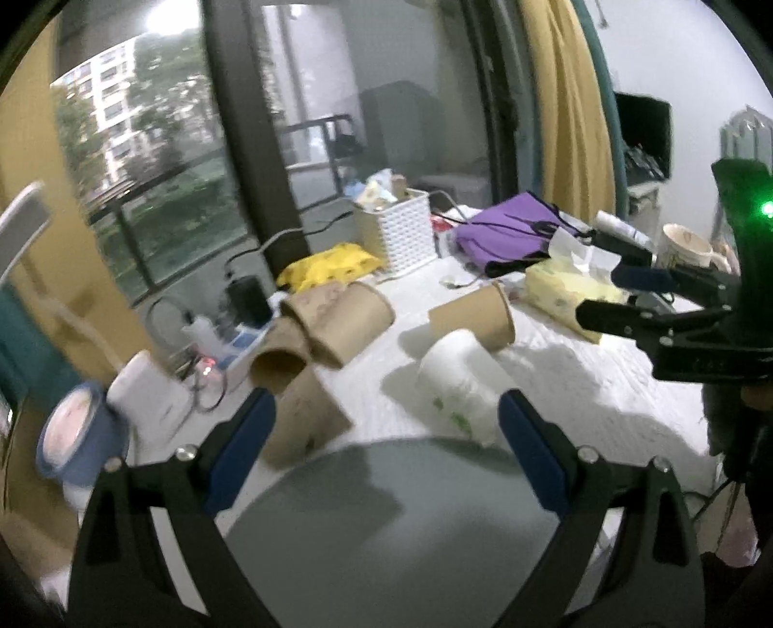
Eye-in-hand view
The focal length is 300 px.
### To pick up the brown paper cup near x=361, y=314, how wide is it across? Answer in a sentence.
In reality, the brown paper cup near x=361, y=314 is 2.4 inches wide.

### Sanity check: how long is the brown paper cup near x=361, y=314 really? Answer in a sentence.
The estimated length of the brown paper cup near x=361, y=314 is 4.2 inches.

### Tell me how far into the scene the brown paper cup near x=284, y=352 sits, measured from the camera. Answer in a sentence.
The brown paper cup near x=284, y=352 has a depth from the camera of 12.6 inches.

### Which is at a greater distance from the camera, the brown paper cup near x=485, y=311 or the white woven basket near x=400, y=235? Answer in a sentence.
Between the brown paper cup near x=485, y=311 and the white woven basket near x=400, y=235, the greater distance from the camera belongs to the white woven basket.

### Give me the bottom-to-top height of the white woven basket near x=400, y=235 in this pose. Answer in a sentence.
As it sits, the white woven basket near x=400, y=235 is 4.3 inches tall.

